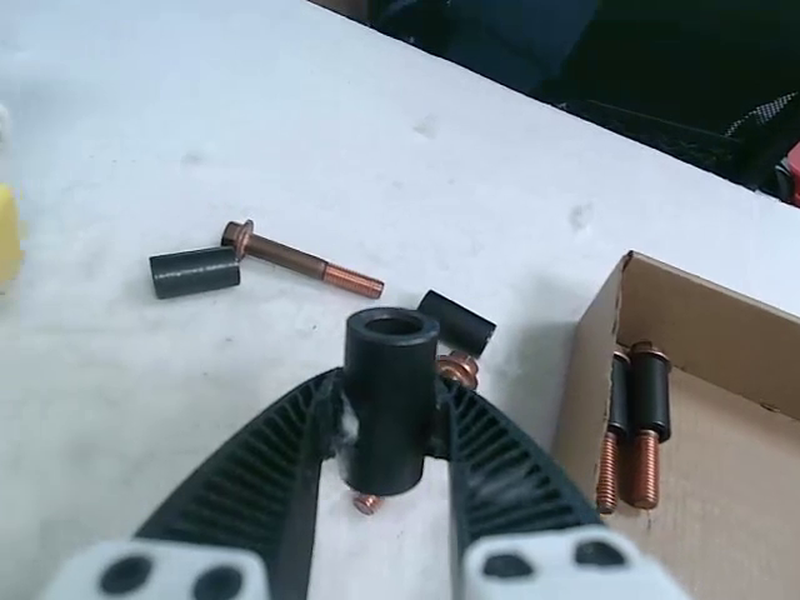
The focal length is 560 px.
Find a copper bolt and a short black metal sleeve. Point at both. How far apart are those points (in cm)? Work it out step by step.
Copper bolt: at (238, 236), depth ~ 24.9 cm
Short black metal sleeve: at (193, 271), depth ~ 23.1 cm
Difference in the image plane ~ 2.1 cm
Depth difference = 24.9 - 23.1 = 1.8 cm
Distance = sqrt(difference in the image plane**2 + depth difference**2) = sqrt(2.1**2 + 1.8**2) = 2.8 cm
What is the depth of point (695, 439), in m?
0.244
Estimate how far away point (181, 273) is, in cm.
22.9
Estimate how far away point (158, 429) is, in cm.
19.8
